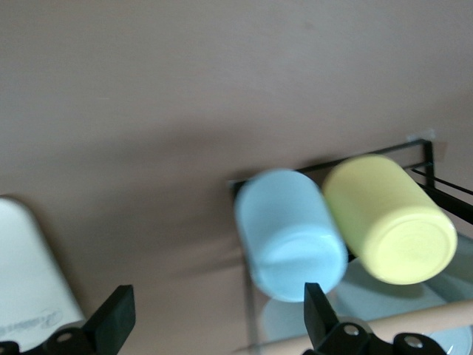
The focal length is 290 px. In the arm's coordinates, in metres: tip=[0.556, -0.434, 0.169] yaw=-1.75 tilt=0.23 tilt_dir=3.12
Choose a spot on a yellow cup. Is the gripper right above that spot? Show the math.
Yellow cup: pixel (401, 237)
Spot straight below the gripper: (223, 187)
Gap right in the picture ~ 0.112 m
Gap up in the picture ~ 0.019 m (as if seen from straight overhead; perspective puts the point's pixel below the landing spot)
Picture right, in the arm's axes = (cos(yaw), sin(yaw)) = (cos(-1.75), sin(-1.75)) = (-0.178, -0.984)
Picture up, in the arm's axes = (-sin(yaw), cos(yaw)) = (0.984, -0.178)
Move = gap right * picture right + gap up * picture up = 0.112 * (-0.178, -0.984) + 0.019 * (0.984, -0.178) = (-0.001, -0.114) m
Target = tip + move = (0.556, -0.434) + (-0.001, -0.114) = (0.555, -0.548) m
Distance to move = sqrt((-0.001)**2 + (-0.114)**2) = 0.114 m
Lined up (within 0.02 m)? 0.114 >= 0.02, so no
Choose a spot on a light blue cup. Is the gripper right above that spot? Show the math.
Light blue cup: pixel (293, 243)
Spot straight below the gripper: (223, 187)
Gap right in the picture ~ 0.048 m
Gap up in the picture ~ 0.010 m (as if seen from straight overhead; perspective puts the point's pixel below the landing spot)
Picture right, in the arm's axes = (cos(yaw), sin(yaw)) = (cos(-1.75), sin(-1.75)) = (-0.178, -0.984)
Picture up, in the arm's axes = (-sin(yaw), cos(yaw)) = (0.984, -0.178)
Move = gap right * picture right + gap up * picture up = 0.048 * (-0.178, -0.984) + 0.010 * (0.984, -0.178) = (0.001, -0.049) m
Target = tip + move = (0.556, -0.434) + (0.001, -0.049) = (0.557, -0.483) m
Distance to move = sqrt(0.001**2 + (-0.049)**2) = 0.049 m
Lined up (within 0.02 m)? 0.049 >= 0.02, so no
